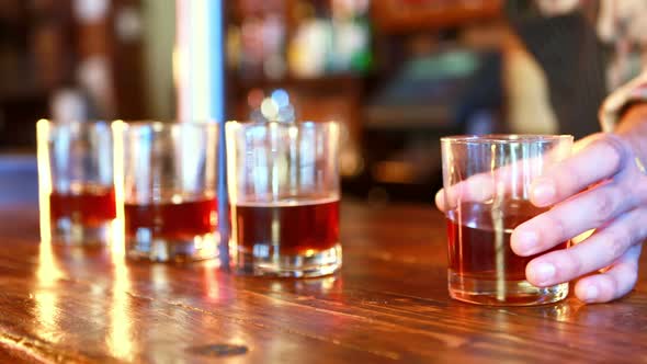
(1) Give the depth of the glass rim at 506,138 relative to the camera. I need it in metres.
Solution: It's roughly 0.726 metres from the lens.
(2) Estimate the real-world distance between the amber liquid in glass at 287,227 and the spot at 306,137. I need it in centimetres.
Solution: About 6.1 centimetres, straight-line.
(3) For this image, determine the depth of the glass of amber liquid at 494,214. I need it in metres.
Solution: Roughly 0.727 metres from the viewpoint.
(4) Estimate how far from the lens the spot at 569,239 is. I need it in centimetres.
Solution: Depth: 74.2 centimetres.
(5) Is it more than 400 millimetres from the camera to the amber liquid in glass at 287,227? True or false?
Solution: true
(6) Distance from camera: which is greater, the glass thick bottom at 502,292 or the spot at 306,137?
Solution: I'd go with the spot at 306,137.
